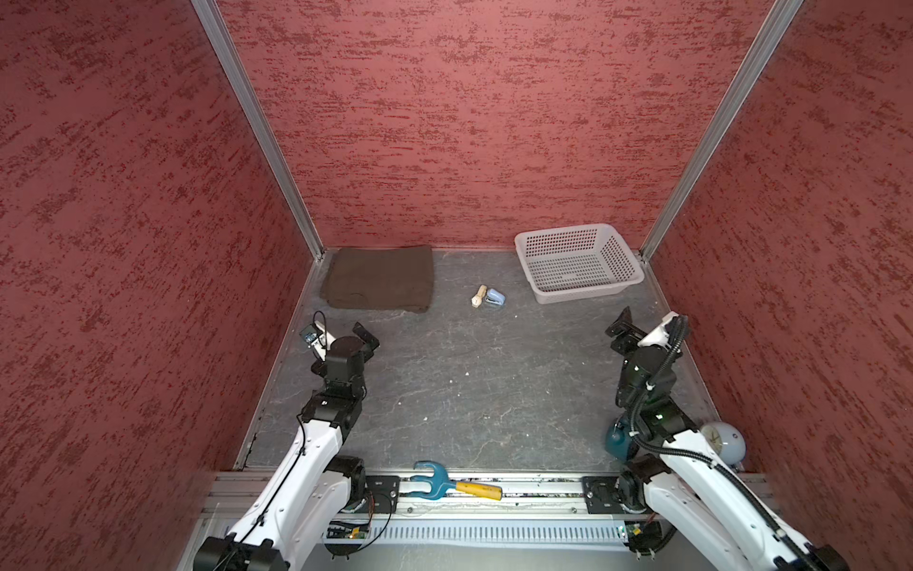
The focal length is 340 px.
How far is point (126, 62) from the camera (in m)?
0.56
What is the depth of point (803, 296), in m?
0.69
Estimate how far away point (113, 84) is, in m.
0.54
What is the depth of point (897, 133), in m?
0.54
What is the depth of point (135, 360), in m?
0.58
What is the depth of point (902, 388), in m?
0.54
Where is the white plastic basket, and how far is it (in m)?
(595, 257), 1.214 m
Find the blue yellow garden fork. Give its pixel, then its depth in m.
(443, 486), 0.748 m
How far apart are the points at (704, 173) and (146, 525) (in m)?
1.50
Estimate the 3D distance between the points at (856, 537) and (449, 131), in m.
1.16
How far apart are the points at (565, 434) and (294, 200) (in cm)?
103.5
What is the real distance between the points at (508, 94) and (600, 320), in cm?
69.3
